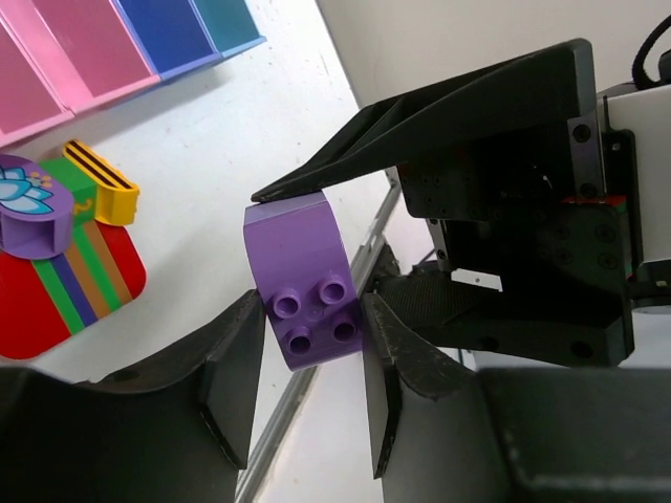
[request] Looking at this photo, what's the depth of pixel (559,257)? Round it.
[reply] roughly 6 inches
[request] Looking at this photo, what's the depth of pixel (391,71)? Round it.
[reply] roughly 30 inches
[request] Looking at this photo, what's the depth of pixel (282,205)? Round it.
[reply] roughly 6 inches
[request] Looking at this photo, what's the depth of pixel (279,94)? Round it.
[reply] roughly 21 inches
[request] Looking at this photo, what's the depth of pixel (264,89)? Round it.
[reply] roughly 20 inches
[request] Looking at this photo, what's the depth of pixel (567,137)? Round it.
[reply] roughly 6 inches
